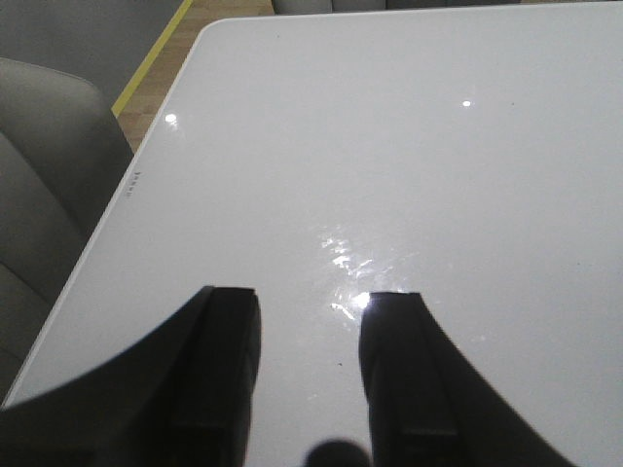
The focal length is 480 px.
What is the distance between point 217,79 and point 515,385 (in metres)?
0.560

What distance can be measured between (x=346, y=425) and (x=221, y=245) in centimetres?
22.3

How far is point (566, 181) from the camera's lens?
1.664 feet

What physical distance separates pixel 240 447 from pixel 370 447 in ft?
0.998

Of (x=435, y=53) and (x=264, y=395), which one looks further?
(x=435, y=53)

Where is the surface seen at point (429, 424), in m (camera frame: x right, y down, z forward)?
(0.018, 0.032, 0.073)

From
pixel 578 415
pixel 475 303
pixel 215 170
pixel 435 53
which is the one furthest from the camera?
pixel 435 53

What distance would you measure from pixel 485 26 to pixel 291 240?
47.3cm

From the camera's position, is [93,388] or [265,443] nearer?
[93,388]

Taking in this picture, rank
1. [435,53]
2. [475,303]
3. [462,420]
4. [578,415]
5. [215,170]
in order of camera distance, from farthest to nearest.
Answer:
[435,53], [215,170], [475,303], [578,415], [462,420]

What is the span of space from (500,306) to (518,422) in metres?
0.378

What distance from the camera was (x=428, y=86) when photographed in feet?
2.110

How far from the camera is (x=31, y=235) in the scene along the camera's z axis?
0.707 metres

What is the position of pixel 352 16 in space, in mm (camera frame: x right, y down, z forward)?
(67, -322, 788)

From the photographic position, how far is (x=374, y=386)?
0.308ft

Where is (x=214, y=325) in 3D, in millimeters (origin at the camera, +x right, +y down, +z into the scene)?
(-21, 24, 101)

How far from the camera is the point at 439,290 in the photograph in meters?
0.440

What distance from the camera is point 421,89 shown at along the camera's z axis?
0.642 metres

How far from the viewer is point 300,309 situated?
44.4 centimetres

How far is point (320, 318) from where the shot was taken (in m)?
0.435

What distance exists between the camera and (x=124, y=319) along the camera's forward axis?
18.09 inches

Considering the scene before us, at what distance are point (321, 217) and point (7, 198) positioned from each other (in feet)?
1.494

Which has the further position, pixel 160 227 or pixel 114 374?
pixel 160 227
